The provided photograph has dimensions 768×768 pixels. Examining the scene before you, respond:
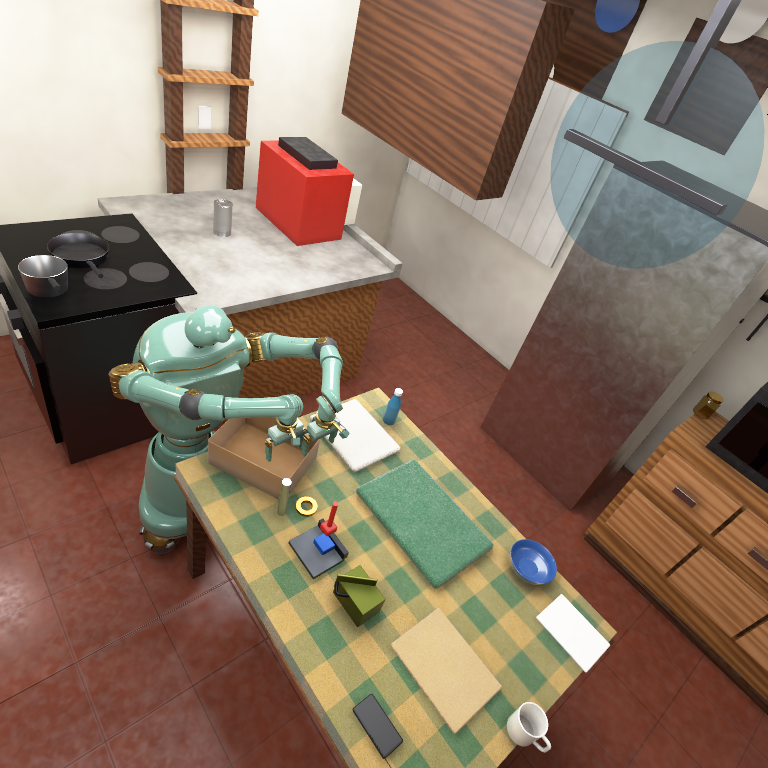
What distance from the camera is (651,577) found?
292.6cm

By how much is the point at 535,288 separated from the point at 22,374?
3401 mm

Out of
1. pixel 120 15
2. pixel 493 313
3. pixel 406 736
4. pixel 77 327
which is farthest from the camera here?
pixel 493 313

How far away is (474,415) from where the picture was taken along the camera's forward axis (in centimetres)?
379.0

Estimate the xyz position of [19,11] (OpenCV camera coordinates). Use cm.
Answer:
(-166.7, -170.4, 242.1)

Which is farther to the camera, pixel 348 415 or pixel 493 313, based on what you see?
pixel 493 313

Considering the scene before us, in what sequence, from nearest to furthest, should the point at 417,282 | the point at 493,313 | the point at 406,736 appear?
1. the point at 406,736
2. the point at 493,313
3. the point at 417,282

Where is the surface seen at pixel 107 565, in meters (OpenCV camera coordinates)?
(-1.263, 0.829, 2.418)

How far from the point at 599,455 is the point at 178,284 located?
2454 mm

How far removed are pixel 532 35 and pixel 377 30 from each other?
3.559 feet

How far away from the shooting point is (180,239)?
2.903 metres

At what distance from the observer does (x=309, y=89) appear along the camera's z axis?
3.544m

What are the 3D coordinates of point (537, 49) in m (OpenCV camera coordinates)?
(0.706, -1.538, 2.434)

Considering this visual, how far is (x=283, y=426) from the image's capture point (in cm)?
169.2

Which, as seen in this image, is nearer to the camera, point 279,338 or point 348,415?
point 279,338

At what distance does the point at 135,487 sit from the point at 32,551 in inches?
20.20

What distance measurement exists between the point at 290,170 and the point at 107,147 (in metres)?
1.054

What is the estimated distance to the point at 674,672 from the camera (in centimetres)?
267.7

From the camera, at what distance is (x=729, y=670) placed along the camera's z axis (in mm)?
2709

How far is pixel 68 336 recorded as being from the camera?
2.290 m

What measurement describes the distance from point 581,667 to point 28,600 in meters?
2.209

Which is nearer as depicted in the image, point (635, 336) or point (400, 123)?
point (635, 336)

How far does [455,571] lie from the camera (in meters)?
1.880
